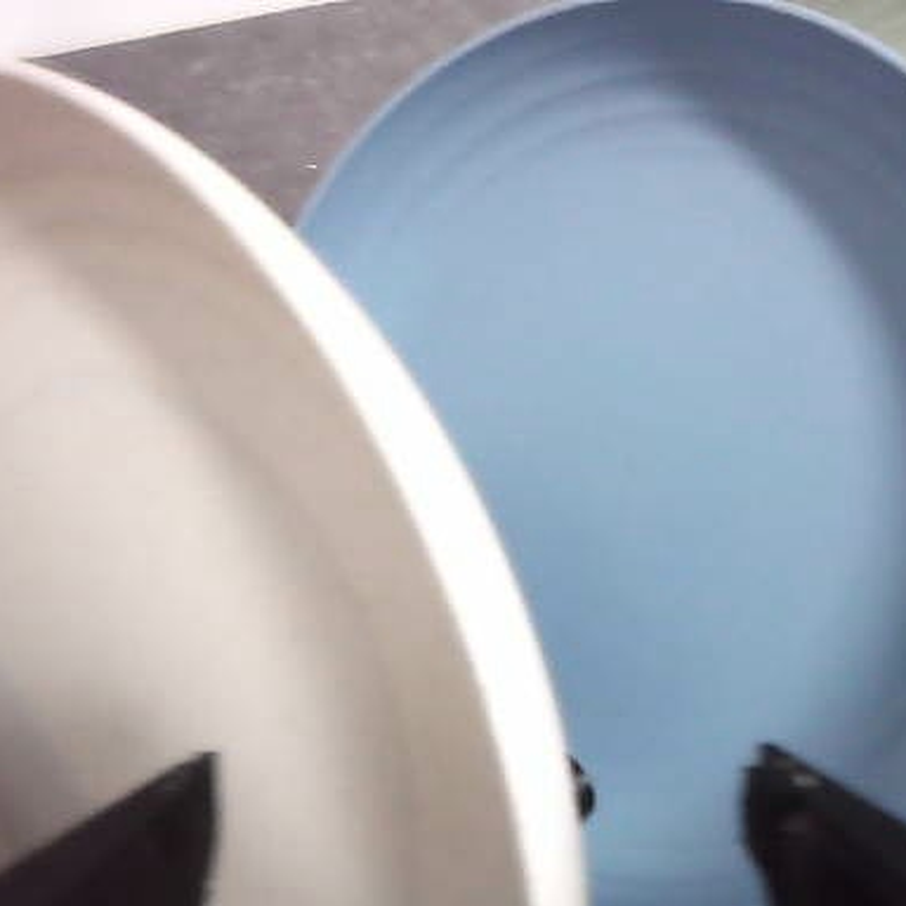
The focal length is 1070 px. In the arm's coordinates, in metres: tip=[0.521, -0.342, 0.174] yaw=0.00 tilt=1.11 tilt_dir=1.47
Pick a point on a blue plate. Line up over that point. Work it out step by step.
Blue plate: at (732, 307)
Spot straight below the gripper: (484, 785)
Error right in the image: about 0.058 m
Error up in the image: about 0.132 m
Image right, in the arm's axes = (cos(yaw), sin(yaw)) = (cos(0.00), sin(0.00)) = (1.000, 0.000)
Image up, in the arm's axes = (-sin(yaw), cos(yaw)) = (0.000, 1.000)
Move = error right * image right + error up * image up = 0.058 * (1.000, 0.000) + 0.132 * (0.000, 1.000) = (0.058, 0.132) m
Target = tip + move = (0.521, -0.342) + (0.058, 0.132) = (0.579, -0.210) m
Distance to move = sqrt(0.058^2 + 0.132^2) = 0.144 m
Lined up before the move (within 0.02 m)? 0.144 >= 0.02, so no
